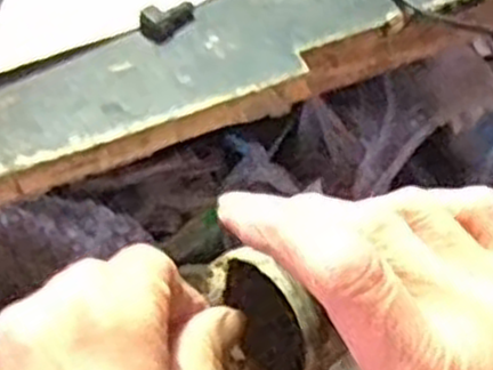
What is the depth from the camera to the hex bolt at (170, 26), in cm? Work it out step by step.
Edges: (138, 19), (194, 18)
True size across the view ≈ 2.6 cm
Size in the image = √((194 - 138)² + (19 - 18)²) = 56 px
Focal length ≈ 900 px
Distance from the camera = focal length × true size / size in the image = 900 × 2.6 / 56 = 41.8 cm
